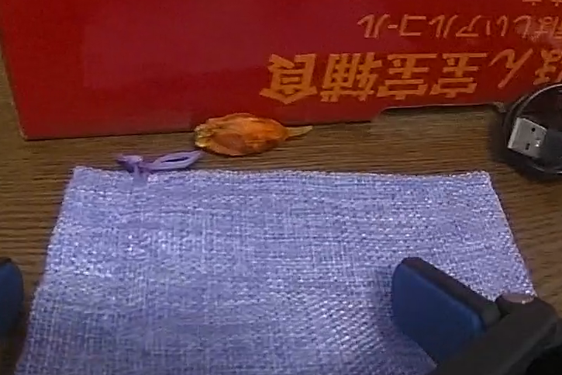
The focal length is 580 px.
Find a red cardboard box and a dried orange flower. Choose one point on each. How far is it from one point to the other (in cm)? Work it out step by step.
Red cardboard box: pixel (158, 40), depth ~ 18.1 cm
Dried orange flower: pixel (240, 132), depth ~ 19.6 cm
Difference across the image ~ 3.9 cm
Depth difference = 19.6 - 18.1 = 1.5 cm
Total distance = sqrt(difference across the image**2 + depth difference**2) = sqrt(3.9**2 + 1.5**2) = 4.2 cm
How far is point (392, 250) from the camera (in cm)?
16.4
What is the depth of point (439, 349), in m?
0.110
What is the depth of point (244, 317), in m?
0.146
